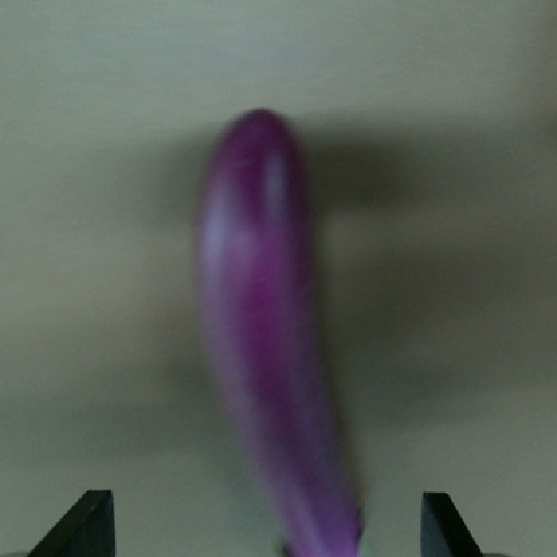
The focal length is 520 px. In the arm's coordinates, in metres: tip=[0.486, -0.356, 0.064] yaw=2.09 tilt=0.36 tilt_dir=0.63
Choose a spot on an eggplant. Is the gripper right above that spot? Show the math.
Eggplant: at (273, 396)
Where the gripper would land: (270, 417)
Offset right in the image ≈ 0.001 m
Offset up in the image ≈ 0.011 m
Image right, in the arm's axes = (cos(yaw), sin(yaw)) = (cos(2.09), sin(2.09)) = (-0.496, 0.868)
Image up, in the arm's axes = (-sin(yaw), cos(yaw)) = (-0.868, -0.496)
Move = offset right * image right + offset up * image up = 0.001 * (-0.496, 0.868) + 0.011 * (-0.868, -0.496) = (-0.010, -0.005) m
New position = tip + move = (0.486, -0.356) + (-0.010, -0.005) = (0.476, -0.361) m
Length of the move = sqrt((-0.010)^2 + (-0.005)^2) = 0.011 m
Lined up (within 0.02 m)? 0.011 < 0.02, so yes
